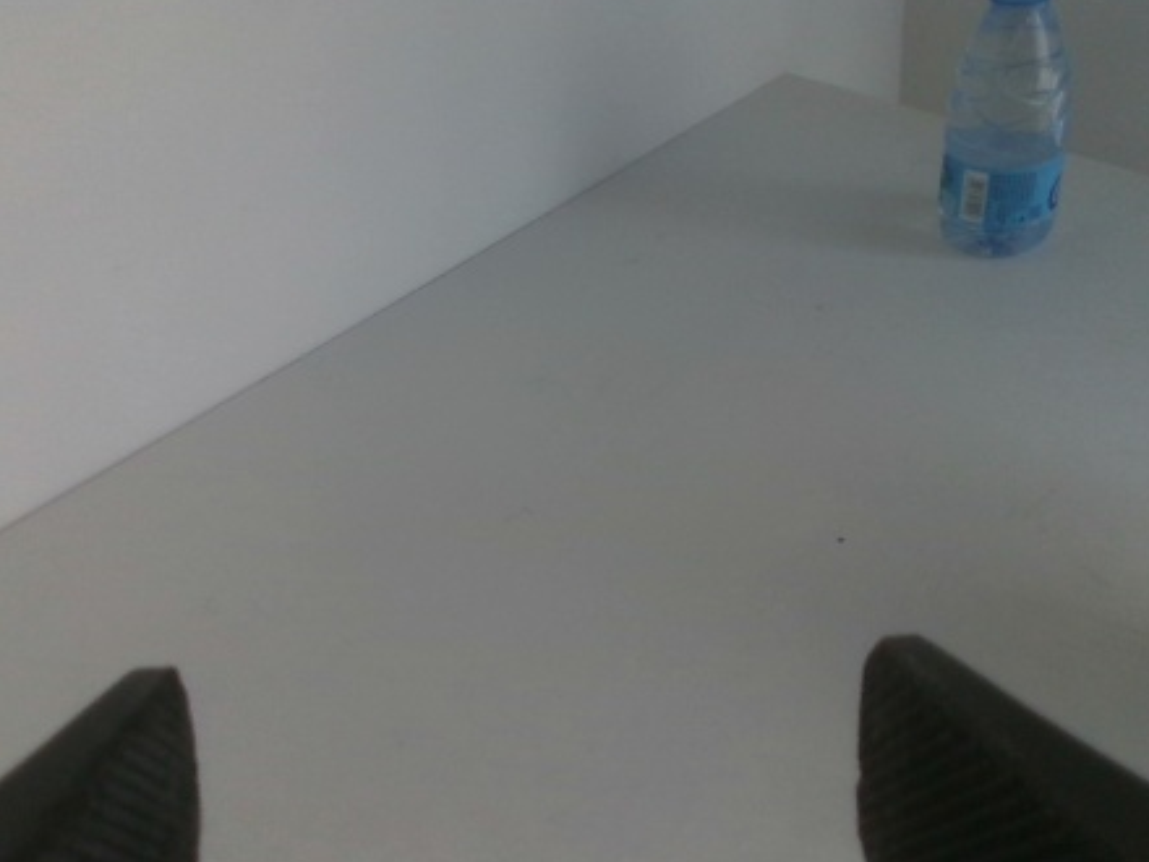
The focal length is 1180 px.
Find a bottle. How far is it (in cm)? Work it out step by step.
Position in the image: (1006, 111)
Endpoints: (949, 102), (1065, 114)
Span in pixels = √((1065 - 949)² + (114 - 102)²) = 117 px
Real span ≈ 6.0 cm
Depth = focal length · real span / span in pixels = 1180 · 6.0 / 117 = 60.5 cm
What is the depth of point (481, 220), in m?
0.770
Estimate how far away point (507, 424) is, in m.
0.657
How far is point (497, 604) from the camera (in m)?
0.559
